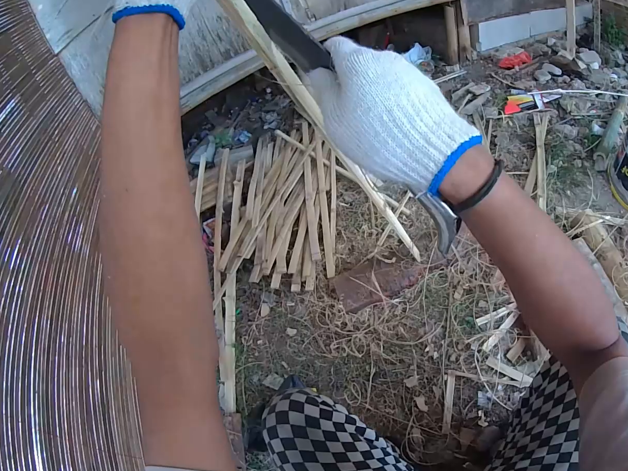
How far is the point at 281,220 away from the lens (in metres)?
1.120

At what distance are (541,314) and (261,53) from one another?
0.329m

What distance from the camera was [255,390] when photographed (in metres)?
0.825

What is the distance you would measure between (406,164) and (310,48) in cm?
13.3

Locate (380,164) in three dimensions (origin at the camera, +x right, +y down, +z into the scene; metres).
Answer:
(0.041, -0.045, 0.194)

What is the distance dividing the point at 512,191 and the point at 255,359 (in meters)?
0.855

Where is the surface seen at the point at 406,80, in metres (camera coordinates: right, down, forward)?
(0.057, -0.100, 0.182)

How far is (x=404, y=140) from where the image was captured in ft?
0.583

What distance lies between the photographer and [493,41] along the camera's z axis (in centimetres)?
154.1

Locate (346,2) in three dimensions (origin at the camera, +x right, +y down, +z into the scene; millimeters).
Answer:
(104, -1072, 1174)

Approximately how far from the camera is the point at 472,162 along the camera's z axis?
17.2 centimetres

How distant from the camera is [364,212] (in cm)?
106.2

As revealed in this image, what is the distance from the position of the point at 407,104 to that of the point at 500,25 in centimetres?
217.4

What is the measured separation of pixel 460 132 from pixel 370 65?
0.073 m

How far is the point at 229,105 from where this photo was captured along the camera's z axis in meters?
2.337

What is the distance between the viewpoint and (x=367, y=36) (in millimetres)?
2147

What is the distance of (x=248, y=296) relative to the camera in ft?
3.363

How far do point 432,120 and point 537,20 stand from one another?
255.8 cm
